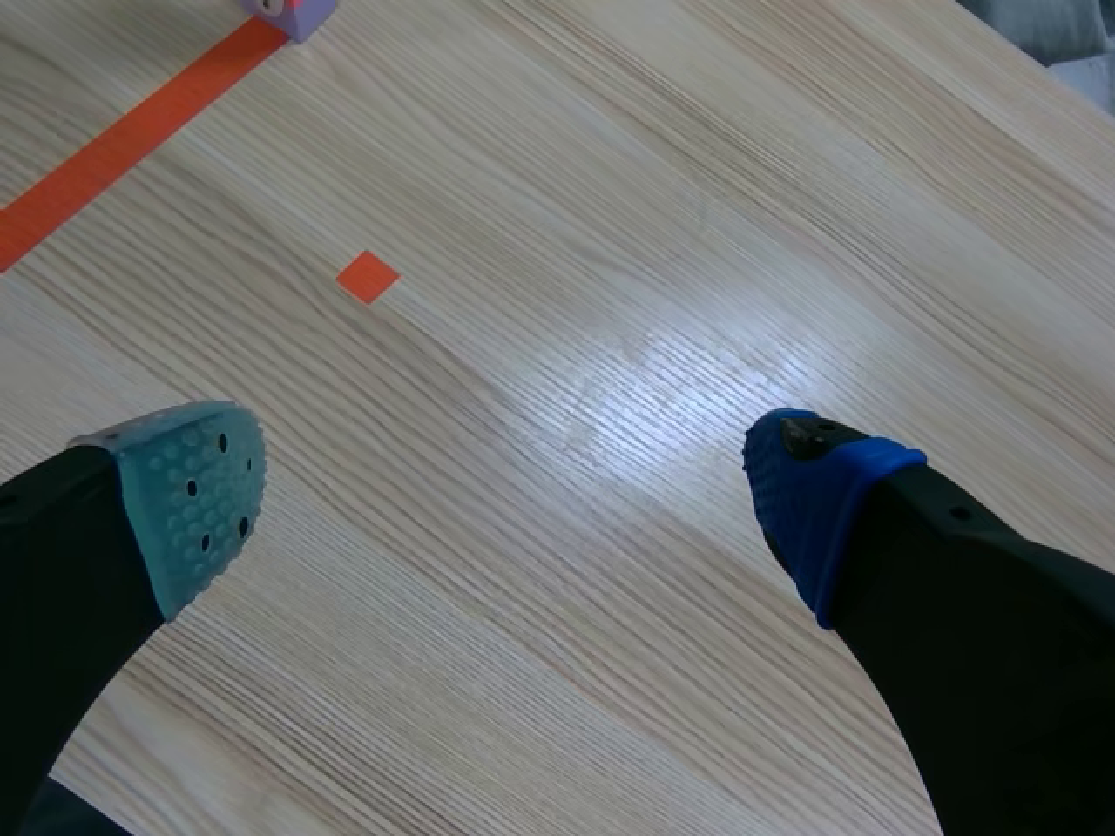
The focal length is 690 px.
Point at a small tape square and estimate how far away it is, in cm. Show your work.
Location: (366, 274)
Opposite edges: (350, 261), (382, 293)
Apparent size = sqrt((382 - 350)^2 + (293 - 261)^2) = 45 px
Physical size ≈ 2.0 cm
Depth = focal length * physical size / apparent size = 690 * 2.0 / 45 = 30.7 cm
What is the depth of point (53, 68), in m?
0.294
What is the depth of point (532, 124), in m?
0.344
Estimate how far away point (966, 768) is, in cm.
7.6
